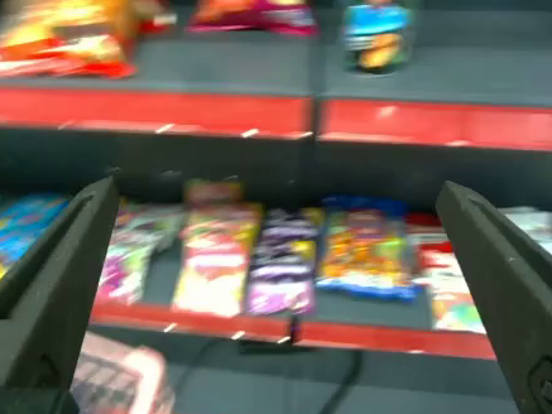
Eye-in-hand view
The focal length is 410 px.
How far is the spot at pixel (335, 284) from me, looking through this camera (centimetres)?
72.0 cm

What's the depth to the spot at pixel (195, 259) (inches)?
29.8 in

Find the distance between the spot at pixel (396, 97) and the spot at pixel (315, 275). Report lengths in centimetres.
40.6 cm

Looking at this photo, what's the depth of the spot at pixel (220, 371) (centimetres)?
102.4 cm

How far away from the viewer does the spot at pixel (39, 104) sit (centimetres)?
46.2 cm

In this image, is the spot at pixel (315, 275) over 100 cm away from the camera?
No

